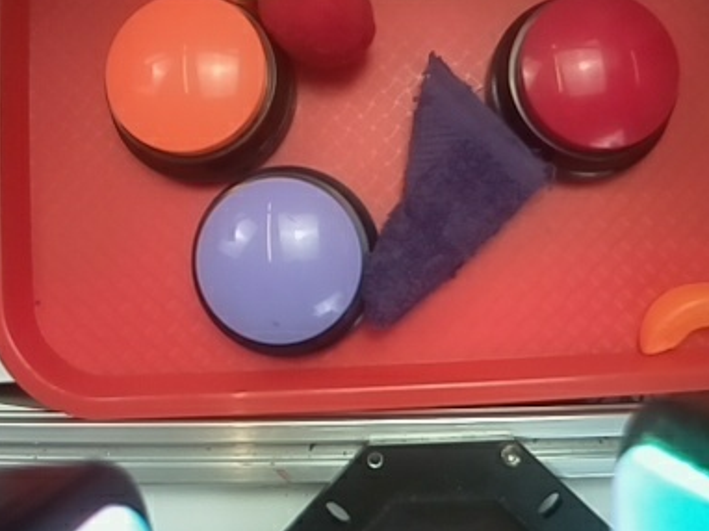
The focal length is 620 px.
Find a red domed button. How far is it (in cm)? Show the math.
Location: (589, 77)
Edge pixels: (509, 81), (678, 81)
Apparent size = 678 - 509 = 169 px
Real size ≈ 7.3 cm
Distance from the camera = focal length * real size / apparent size = 620 * 7.3 / 169 = 26.8 cm
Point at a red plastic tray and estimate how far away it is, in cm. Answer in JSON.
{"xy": [52, 355], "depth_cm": 28.1}
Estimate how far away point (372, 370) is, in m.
0.283
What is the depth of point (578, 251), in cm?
29.0
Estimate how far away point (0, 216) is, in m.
0.273
